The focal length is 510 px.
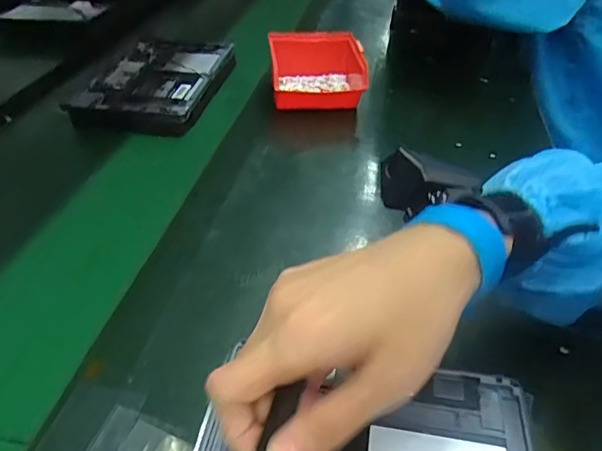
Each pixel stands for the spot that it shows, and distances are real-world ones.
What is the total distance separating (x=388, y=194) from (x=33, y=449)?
0.272m

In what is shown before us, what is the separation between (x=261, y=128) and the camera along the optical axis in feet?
2.197

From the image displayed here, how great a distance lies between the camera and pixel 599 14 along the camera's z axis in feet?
2.328

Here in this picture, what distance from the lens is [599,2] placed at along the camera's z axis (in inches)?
27.28

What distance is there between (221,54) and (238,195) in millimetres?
405

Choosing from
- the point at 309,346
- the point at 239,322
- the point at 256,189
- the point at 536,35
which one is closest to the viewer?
the point at 309,346

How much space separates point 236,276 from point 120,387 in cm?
12.8

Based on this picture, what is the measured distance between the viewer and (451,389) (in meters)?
0.285

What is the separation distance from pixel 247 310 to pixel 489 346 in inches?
7.39

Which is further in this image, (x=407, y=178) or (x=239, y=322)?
(x=239, y=322)

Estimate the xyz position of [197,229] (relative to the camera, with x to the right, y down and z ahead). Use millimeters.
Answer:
(-99, 4, 481)

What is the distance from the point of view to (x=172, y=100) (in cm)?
69.3

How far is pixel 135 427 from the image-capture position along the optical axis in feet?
1.050

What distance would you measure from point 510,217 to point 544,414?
0.203m

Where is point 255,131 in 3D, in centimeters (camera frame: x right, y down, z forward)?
(-6.0, -12.2, 65.9)

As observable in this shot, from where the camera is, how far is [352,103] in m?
0.680

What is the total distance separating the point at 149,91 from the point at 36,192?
20.6 cm

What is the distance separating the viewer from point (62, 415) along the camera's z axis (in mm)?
330

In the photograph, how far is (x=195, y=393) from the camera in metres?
0.343

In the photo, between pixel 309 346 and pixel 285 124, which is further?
pixel 285 124

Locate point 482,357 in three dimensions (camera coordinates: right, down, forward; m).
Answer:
(0.140, 0.102, 0.389)

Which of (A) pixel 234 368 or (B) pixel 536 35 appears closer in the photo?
(A) pixel 234 368

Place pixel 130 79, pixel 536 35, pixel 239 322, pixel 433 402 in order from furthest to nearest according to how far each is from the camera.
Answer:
1. pixel 130 79
2. pixel 536 35
3. pixel 239 322
4. pixel 433 402
